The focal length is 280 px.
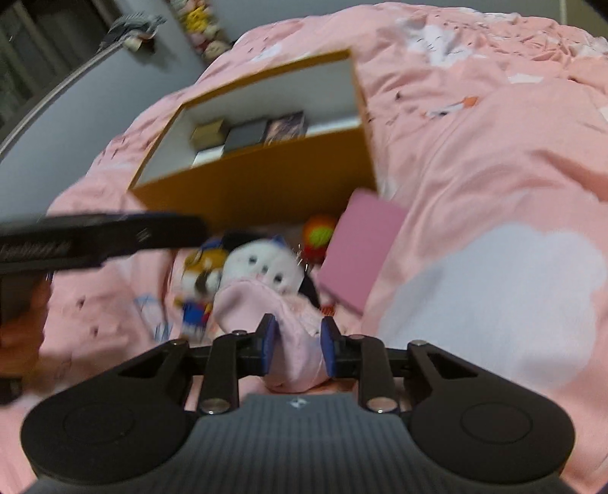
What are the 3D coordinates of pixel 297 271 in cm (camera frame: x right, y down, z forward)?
(-0.2, 1.5, 26.2)

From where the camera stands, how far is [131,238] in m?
0.11

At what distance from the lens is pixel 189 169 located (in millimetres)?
268

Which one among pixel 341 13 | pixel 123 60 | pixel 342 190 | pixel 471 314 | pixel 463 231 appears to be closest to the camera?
pixel 471 314

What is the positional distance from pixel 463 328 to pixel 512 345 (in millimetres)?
28

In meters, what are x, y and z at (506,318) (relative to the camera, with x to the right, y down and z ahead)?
(0.088, 0.027, 0.096)

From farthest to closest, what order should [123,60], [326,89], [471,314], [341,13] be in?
[123,60], [341,13], [326,89], [471,314]

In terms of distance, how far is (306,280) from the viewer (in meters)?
0.27

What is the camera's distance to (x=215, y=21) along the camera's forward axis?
1521mm

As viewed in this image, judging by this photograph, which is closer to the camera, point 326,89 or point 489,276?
point 489,276

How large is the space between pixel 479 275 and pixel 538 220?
0.05m

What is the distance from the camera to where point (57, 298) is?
0.790ft

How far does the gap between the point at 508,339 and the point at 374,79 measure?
49.0cm

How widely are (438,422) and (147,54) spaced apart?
6.937ft

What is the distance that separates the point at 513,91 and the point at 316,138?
0.22m

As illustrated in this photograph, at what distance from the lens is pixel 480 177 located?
0.18 meters

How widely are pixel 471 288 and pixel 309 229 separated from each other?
0.665ft

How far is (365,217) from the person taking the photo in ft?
0.84

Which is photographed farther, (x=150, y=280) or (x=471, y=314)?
(x=150, y=280)

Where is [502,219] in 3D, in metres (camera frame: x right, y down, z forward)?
(0.126, -0.023, 0.144)

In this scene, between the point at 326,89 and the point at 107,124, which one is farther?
the point at 107,124

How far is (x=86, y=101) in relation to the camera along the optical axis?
1.02m

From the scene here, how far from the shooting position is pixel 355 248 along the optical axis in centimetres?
25.9
